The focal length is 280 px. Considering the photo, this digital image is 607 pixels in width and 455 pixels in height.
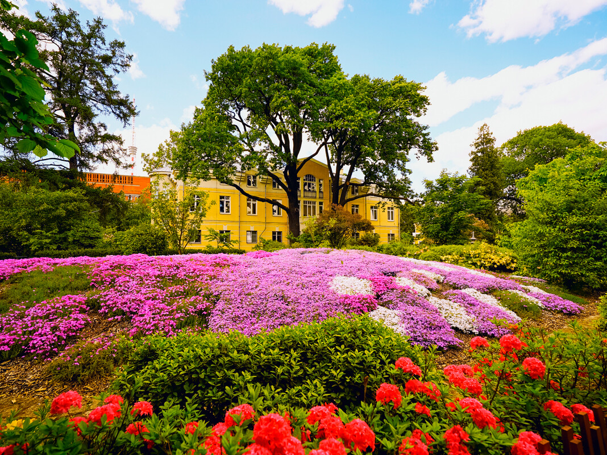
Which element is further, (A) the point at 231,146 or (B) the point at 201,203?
(A) the point at 231,146

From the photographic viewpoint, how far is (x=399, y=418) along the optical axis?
2094 millimetres

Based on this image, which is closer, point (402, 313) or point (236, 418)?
point (236, 418)

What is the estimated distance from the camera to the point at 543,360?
3.10m

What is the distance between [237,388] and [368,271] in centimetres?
611

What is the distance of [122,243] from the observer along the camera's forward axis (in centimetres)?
1333

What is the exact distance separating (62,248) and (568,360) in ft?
55.9

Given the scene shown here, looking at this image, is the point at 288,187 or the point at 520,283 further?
the point at 288,187

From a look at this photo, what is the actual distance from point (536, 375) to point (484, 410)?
1114 mm

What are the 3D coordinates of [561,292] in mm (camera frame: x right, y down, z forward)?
(8253, 2091, 9087)

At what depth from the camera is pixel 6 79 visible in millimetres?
1811

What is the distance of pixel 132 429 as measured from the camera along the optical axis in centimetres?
166

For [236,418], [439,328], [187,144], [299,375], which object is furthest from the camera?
[187,144]

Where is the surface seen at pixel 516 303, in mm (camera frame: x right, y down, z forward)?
(5494, 1965, 7290)

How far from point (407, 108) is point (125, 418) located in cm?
2835

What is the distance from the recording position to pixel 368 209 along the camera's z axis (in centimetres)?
3870

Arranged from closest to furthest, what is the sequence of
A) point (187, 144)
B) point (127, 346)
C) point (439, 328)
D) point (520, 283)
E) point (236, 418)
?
point (236, 418)
point (127, 346)
point (439, 328)
point (520, 283)
point (187, 144)

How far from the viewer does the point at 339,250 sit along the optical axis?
40.7 feet

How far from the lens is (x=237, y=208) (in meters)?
30.2

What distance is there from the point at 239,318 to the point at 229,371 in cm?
290

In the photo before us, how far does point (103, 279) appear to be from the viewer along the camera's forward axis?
7.03 meters

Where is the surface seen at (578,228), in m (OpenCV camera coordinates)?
(9.18, 0.04, 9.52)

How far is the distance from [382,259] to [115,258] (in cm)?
924
